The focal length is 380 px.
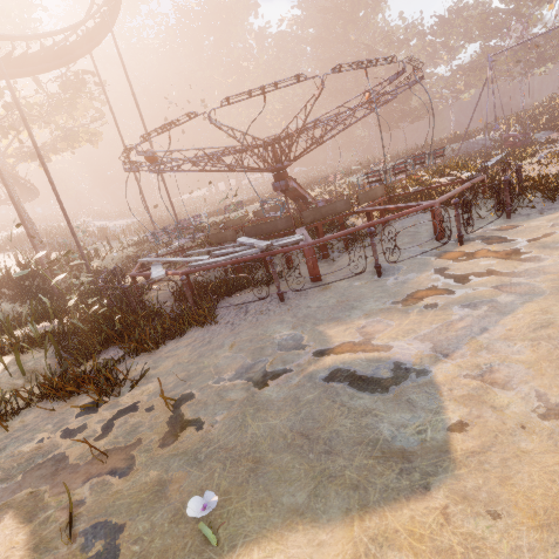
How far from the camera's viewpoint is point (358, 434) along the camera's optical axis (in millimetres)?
3300

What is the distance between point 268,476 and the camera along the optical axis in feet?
10.1

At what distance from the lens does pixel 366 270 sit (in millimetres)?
8265

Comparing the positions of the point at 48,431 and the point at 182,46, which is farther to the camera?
the point at 182,46

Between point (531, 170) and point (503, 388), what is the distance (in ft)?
40.5

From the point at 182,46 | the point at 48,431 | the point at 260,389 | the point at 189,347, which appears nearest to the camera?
the point at 260,389

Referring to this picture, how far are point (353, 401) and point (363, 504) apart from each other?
1.24 m

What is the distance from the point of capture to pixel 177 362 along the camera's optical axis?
234 inches

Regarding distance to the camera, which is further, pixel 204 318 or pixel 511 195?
pixel 511 195

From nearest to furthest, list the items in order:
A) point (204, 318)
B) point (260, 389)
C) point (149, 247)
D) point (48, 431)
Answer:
1. point (260, 389)
2. point (48, 431)
3. point (204, 318)
4. point (149, 247)

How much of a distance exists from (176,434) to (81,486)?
1.02 metres

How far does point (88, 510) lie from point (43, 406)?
312 cm

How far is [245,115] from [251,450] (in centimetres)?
7129

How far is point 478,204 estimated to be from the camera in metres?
10.4

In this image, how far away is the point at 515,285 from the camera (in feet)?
18.1

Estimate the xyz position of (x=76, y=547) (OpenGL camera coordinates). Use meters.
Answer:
(-1.65, -2.18, -2.87)

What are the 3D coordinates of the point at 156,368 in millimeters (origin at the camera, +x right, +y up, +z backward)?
(-2006, -1461, -5955)

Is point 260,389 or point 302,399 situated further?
point 260,389

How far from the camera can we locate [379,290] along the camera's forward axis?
6.80 m

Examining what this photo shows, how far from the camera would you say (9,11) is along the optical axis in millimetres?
22927

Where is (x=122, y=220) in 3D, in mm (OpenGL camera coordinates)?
(-20911, 7612, -49575)

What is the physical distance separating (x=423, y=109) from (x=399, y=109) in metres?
3.10

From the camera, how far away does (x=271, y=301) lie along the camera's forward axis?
7.75 metres
